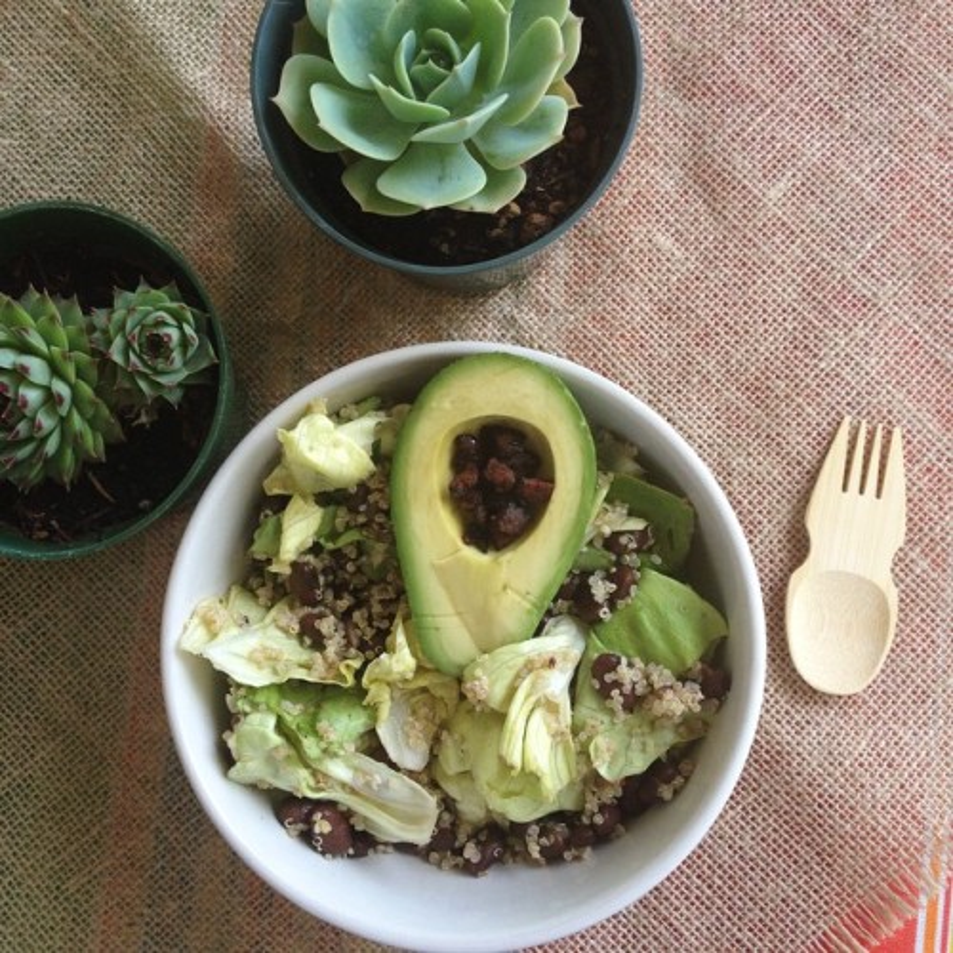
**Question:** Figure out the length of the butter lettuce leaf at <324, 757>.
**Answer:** Around 3.0 inches

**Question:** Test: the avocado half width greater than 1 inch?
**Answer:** Yep

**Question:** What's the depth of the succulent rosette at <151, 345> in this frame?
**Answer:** Around 23.7 inches

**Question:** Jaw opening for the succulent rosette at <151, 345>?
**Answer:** Around 1.6 inches

